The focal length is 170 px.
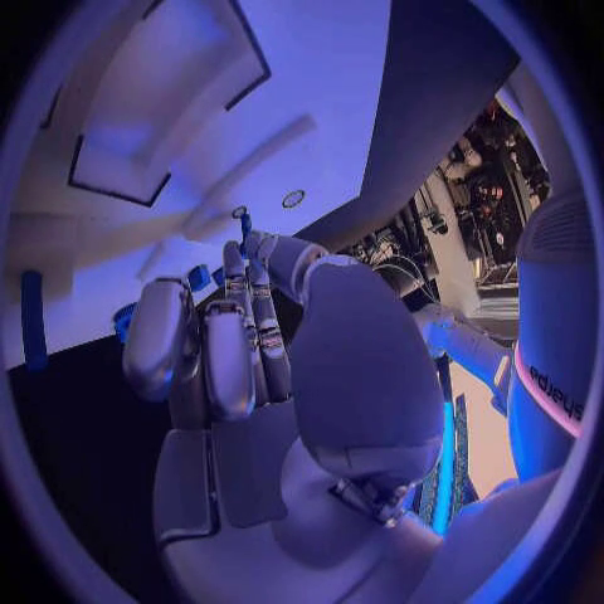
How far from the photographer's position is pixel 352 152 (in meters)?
0.125

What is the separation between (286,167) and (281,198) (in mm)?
30

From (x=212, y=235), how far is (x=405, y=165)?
0.260 meters

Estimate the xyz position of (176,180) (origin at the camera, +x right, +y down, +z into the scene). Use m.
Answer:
(-0.067, -0.053, 0.069)

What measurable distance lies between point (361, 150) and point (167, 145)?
0.149 meters

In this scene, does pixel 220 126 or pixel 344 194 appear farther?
pixel 344 194

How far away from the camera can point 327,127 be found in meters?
0.089

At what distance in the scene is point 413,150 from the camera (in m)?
0.151

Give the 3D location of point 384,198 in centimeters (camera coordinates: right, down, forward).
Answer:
(16.8, -16.1, 28.3)

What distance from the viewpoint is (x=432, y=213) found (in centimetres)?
102.5

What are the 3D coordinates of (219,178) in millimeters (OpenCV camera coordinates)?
(-48, -60, 86)

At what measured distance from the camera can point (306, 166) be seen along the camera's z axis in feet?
0.385

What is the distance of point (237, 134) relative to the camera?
0.066 metres

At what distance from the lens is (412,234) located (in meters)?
0.502

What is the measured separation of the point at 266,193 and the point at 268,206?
0.062 feet

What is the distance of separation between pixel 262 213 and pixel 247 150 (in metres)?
0.064

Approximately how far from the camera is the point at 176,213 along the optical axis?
0.089m

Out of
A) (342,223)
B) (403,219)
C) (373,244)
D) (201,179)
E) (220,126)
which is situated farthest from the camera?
(373,244)

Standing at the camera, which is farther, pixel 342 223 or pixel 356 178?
pixel 342 223

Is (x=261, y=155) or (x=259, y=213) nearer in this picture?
(x=261, y=155)

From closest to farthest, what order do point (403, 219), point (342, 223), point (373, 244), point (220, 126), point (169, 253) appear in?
point (220, 126) < point (169, 253) < point (342, 223) < point (403, 219) < point (373, 244)

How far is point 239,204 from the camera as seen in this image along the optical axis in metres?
0.115

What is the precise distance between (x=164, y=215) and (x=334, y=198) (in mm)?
183
